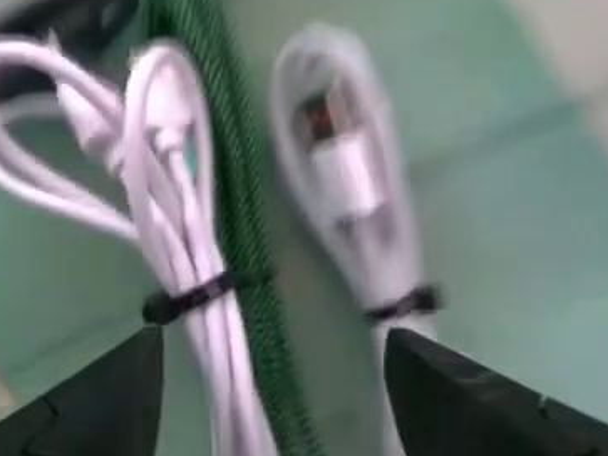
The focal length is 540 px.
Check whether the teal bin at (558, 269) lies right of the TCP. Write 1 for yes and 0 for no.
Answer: 1
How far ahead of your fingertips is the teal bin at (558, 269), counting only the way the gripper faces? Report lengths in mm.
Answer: About 25 mm along the axis.
